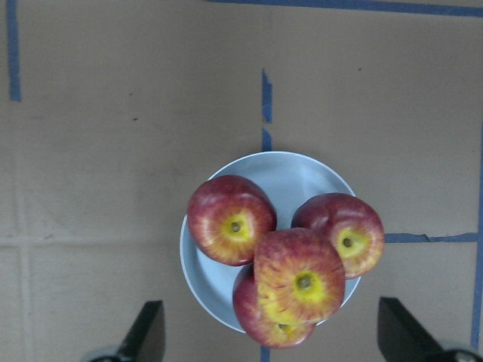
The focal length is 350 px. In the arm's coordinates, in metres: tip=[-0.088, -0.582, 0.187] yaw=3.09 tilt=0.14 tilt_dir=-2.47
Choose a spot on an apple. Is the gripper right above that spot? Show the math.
Apple: at (337, 215)
Spot straight below the gripper: (244, 253)
Offset right in the picture ≈ 0.078 m
Offset up in the picture ≈ 0.027 m
Picture right, in the arm's axes = (cos(yaw), sin(yaw)) = (cos(3.09), sin(3.09)) = (-0.999, 0.052)
Picture up, in the arm's axes = (-sin(yaw), cos(yaw)) = (-0.052, -0.999)
Move = offset right · picture right + offset up · picture up = 0.078 · (-0.999, 0.052) + 0.027 · (-0.052, -0.999) = (-0.079, -0.023) m
Target = tip + move = (-0.088, -0.582) + (-0.079, -0.023) = (-0.167, -0.605) m
Distance to move = √((-0.079)² + (-0.023)²) = 0.082 m
Lined up (within 0.02 m)? 0.082 ≥ 0.02, so no
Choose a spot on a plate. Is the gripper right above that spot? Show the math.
Plate: at (290, 177)
Spot straight below the gripper: (244, 253)
Offset right in the picture ≈ 0.053 m
Offset up in the picture ≈ 0.059 m
Picture right, in the arm's axes = (cos(yaw), sin(yaw)) = (cos(3.09), sin(3.09)) = (-0.999, 0.052)
Picture up, in the arm's axes = (-sin(yaw), cos(yaw)) = (-0.052, -0.999)
Move = offset right · picture right + offset up · picture up = 0.053 · (-0.999, 0.052) + 0.059 · (-0.052, -0.999) = (-0.056, -0.056) m
Target = tip + move = (-0.088, -0.582) + (-0.056, -0.056) = (-0.144, -0.638) m
Distance to move = √((-0.056)² + (-0.056)²) = 0.079 m
Lined up (within 0.02 m)? 0.079 ≥ 0.02, so no
